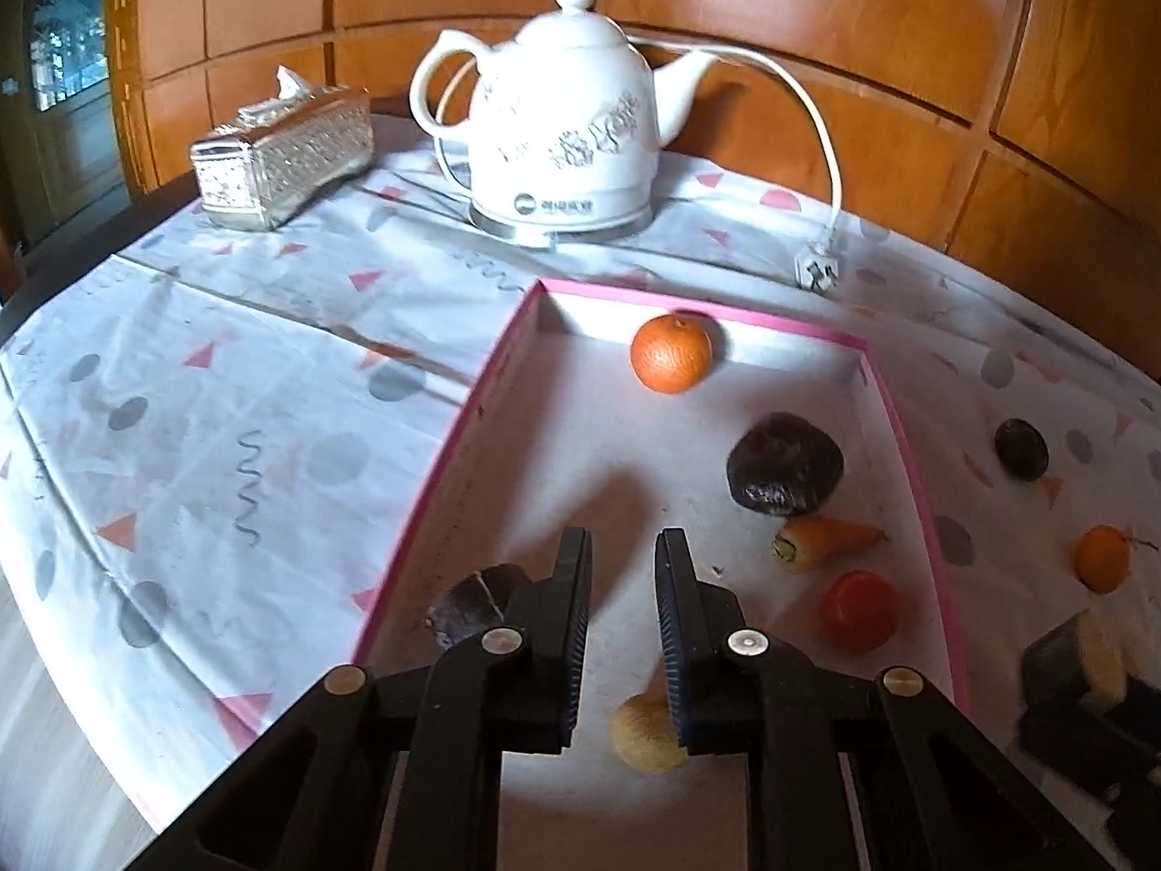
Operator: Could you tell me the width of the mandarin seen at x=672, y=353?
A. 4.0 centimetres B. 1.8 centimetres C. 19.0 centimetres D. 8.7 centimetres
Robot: A
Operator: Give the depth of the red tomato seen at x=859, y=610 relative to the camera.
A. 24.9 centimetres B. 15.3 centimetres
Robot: B
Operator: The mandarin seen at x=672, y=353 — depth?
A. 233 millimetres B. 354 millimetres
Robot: A
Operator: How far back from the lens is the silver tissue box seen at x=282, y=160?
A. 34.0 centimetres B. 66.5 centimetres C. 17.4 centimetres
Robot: A
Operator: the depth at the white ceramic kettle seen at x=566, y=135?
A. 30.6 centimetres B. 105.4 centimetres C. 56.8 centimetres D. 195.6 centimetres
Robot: A
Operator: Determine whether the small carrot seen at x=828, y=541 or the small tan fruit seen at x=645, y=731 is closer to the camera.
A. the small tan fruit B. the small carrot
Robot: A
